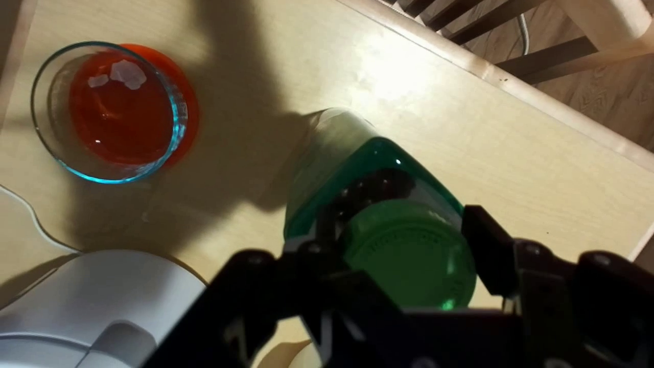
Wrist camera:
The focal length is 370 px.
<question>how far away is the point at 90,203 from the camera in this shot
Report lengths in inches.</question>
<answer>19.7 in from the camera.</answer>
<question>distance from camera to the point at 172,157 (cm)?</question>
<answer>Maybe 48.6 cm.</answer>
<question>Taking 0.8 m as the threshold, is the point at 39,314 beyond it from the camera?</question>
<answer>No</answer>
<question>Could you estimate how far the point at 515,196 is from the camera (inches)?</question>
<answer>Its depth is about 21.1 in.</answer>
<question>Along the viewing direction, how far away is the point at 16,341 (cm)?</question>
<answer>Around 31.1 cm.</answer>
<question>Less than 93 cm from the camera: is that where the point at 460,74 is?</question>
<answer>Yes</answer>
